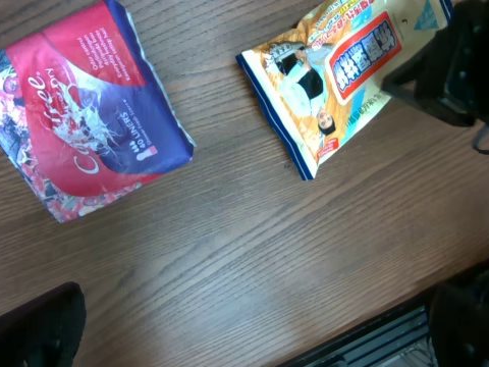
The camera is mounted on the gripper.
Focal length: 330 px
> What is the forward (approach-axis) distance from the jaw tips to the packet at (65, 96)?
approx. 0.163 m
> Side offset from my fingertips to the packet at (65, 96)?
0.130 m to the left
> According to the camera on the gripper, do we move up or down to point at the packet at (65, 96)?
up
